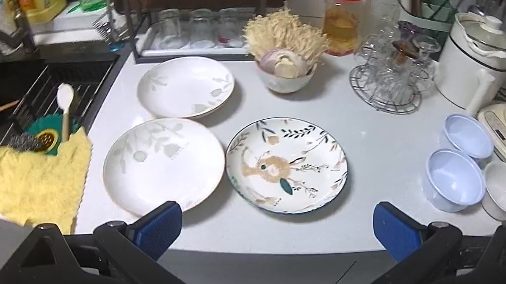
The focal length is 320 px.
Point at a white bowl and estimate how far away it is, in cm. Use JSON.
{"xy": [463, 134], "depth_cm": 57.5}
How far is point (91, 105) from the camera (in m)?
0.570
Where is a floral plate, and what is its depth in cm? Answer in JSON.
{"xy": [284, 165], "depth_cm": 48.8}
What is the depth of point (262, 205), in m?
0.425
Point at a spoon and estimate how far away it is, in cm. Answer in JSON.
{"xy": [66, 92], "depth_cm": 63.1}
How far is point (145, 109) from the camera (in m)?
0.515
